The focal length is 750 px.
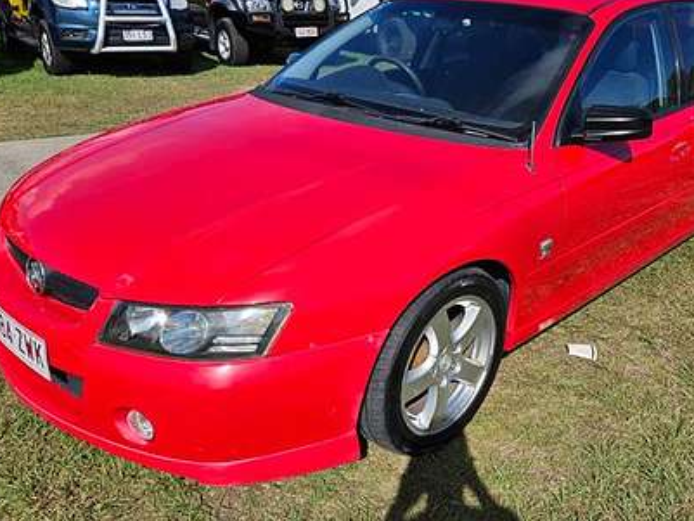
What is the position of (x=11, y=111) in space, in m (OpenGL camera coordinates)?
(-3.37, 1.50, -7.89)

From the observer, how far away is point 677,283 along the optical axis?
13.5 feet

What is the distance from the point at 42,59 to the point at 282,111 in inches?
347

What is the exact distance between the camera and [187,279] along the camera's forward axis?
2.17 metres

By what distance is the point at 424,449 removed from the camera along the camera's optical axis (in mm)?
2639

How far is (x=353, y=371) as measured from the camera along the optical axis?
2.27 meters

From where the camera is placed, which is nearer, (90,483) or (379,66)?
(90,483)

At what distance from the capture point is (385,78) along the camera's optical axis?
3.33 metres

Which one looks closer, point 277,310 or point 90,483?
point 277,310

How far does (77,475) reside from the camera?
263 centimetres

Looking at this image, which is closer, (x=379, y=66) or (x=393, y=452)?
(x=393, y=452)

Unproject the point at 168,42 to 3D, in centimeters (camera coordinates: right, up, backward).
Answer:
(-233, 288, -1013)

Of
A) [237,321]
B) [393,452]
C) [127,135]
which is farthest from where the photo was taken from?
[127,135]

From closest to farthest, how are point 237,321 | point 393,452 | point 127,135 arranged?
point 237,321 < point 393,452 < point 127,135

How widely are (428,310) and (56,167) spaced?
160 centimetres

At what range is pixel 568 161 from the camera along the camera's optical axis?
9.42ft

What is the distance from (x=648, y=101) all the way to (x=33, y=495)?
2968 millimetres

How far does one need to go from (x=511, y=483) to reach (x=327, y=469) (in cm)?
64

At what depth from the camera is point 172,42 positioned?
1015cm

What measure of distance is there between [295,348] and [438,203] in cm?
71

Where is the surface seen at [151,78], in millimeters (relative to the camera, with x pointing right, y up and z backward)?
(-2558, 2394, -10134)

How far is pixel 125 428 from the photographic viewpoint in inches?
89.2

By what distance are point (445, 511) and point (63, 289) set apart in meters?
1.40
